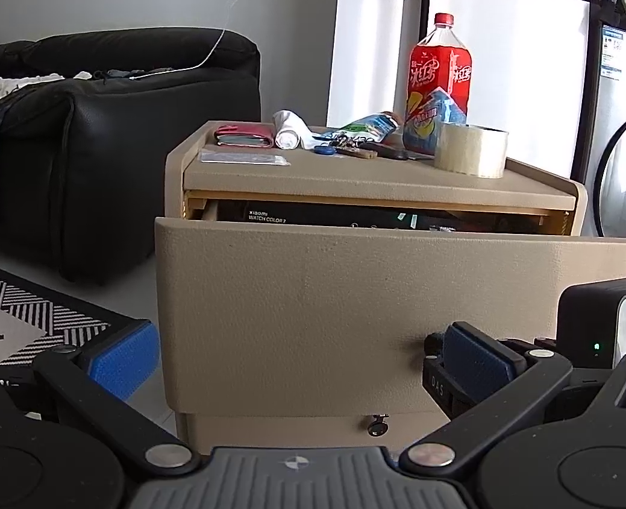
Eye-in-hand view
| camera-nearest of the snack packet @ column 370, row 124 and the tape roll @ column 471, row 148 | The tape roll. |
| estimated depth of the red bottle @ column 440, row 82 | 585 mm. |
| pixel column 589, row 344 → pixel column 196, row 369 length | 255 mm. |
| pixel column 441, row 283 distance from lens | 308 mm. |
